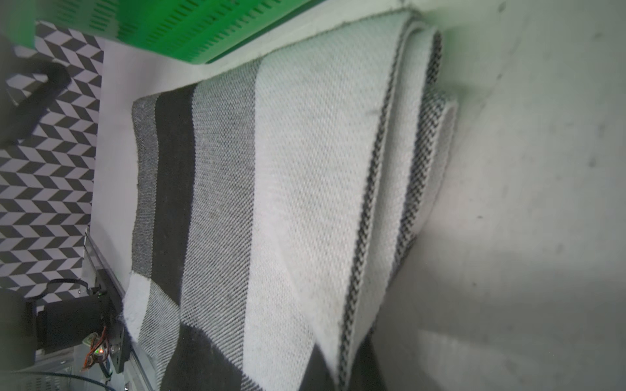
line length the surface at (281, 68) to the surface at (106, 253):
0.494m
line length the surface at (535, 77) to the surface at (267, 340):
0.151m
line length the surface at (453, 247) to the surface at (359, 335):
0.047m
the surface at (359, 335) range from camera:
0.075m
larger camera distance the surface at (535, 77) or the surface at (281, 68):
the surface at (281, 68)
